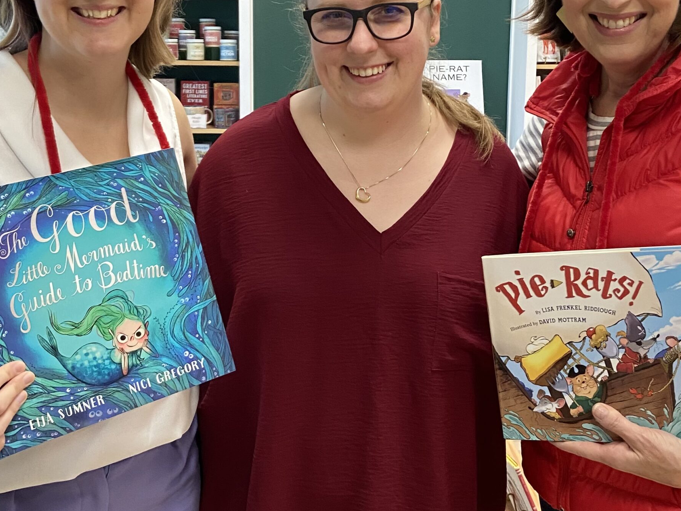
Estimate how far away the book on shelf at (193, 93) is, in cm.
435.2
